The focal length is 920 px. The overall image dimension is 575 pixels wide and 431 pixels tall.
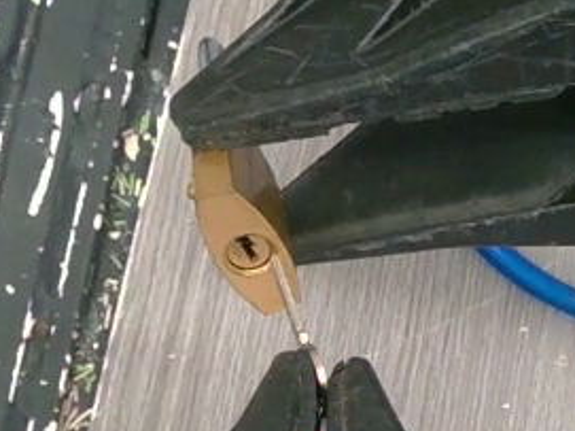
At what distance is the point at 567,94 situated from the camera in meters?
0.176

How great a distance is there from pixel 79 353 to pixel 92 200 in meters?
0.061

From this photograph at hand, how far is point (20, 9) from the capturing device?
37.4cm

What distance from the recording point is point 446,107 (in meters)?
0.149

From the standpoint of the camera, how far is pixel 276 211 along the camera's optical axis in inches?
6.69

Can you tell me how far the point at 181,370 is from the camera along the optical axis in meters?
0.369

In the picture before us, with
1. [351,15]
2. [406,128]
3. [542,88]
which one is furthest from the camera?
[406,128]

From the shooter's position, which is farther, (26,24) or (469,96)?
(26,24)

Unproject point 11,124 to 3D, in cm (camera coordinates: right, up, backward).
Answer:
(-10.7, 3.5, -36.8)

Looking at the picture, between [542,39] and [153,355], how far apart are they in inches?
10.35

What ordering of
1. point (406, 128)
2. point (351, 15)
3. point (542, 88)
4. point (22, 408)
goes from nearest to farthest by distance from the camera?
point (542, 88)
point (351, 15)
point (406, 128)
point (22, 408)

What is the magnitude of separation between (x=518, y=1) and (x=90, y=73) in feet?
0.845

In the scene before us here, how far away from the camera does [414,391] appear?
38.8cm

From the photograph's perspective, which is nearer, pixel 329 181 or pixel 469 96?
pixel 469 96

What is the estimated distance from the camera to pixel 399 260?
0.394 metres

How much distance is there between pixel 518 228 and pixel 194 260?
223 millimetres

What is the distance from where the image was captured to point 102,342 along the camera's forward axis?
1.197 feet

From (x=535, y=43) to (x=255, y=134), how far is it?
0.167ft

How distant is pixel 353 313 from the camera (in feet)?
1.271

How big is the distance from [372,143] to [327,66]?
35mm

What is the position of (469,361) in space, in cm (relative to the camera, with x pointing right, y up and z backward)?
(8.0, -6.4, -39.5)

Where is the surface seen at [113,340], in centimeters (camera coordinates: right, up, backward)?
(-6.8, -5.0, -36.6)

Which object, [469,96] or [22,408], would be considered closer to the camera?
[469,96]
